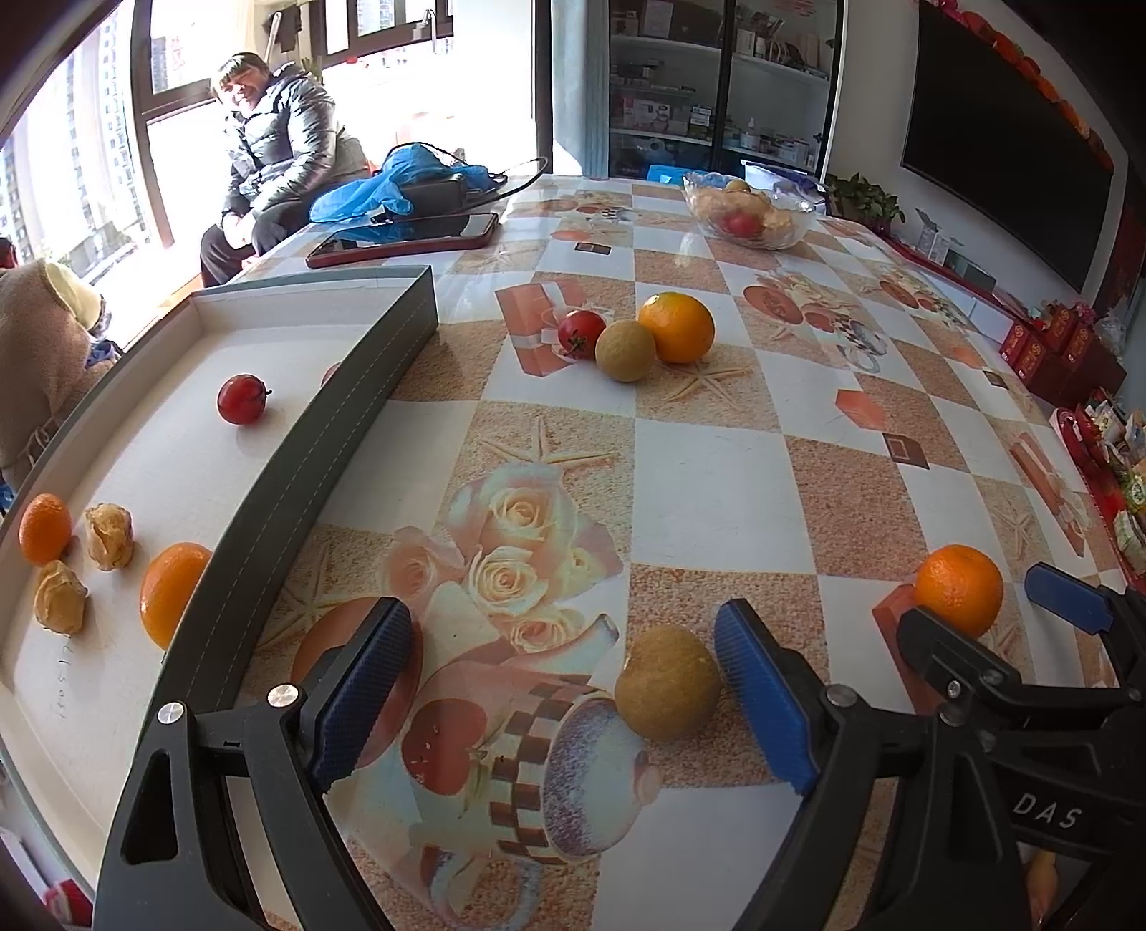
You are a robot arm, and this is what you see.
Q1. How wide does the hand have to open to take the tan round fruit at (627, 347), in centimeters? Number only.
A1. 2.5

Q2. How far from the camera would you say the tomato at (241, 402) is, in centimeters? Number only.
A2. 15.2

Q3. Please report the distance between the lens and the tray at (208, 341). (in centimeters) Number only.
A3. 22.0

